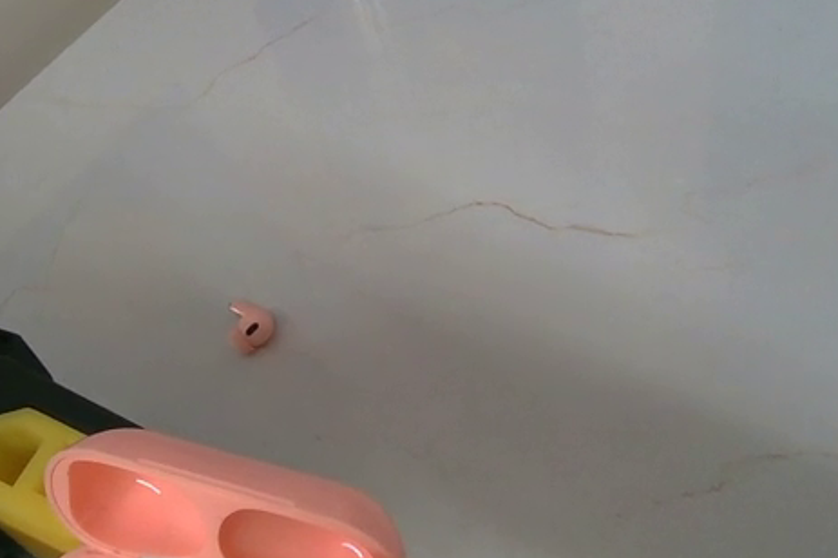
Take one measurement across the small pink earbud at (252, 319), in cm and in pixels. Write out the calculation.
Actual span ≈ 2.2 cm
Edge pixels: (251, 302), (254, 349)
Apparent span = sqrt((254 - 251)^2 + (349 - 302)^2) = 47 px
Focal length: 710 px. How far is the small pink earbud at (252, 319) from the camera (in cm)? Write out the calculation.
Depth = focal length * actual span / apparent span = 710 * 2.2 / 47 = 33.2 cm
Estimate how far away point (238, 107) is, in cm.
42.8
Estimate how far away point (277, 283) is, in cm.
34.2
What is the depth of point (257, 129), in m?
0.411
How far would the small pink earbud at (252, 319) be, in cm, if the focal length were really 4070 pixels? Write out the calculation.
Depth = focal length * actual span / apparent span = 4070 * 2.2 / 47 = 190.5 cm
